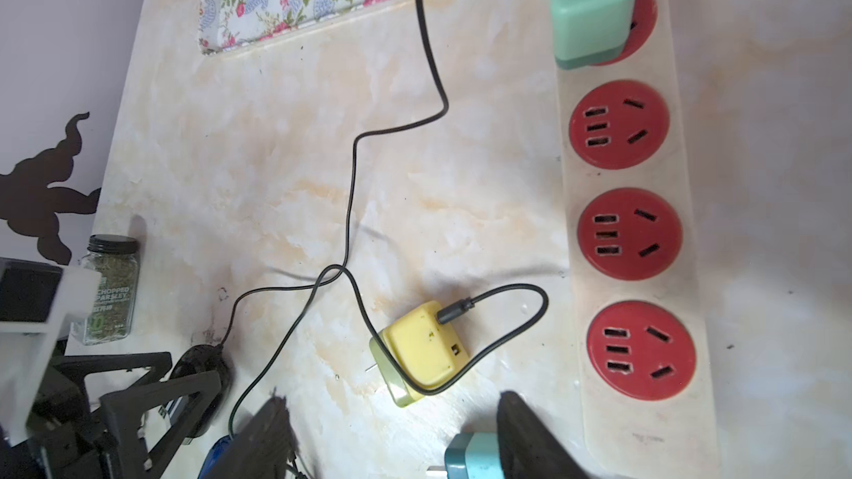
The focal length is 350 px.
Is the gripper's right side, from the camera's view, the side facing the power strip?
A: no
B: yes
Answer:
B
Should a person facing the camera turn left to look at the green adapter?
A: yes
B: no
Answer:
A
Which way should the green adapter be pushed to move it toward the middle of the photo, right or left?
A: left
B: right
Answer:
A
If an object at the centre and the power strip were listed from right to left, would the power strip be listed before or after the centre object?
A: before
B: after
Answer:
A
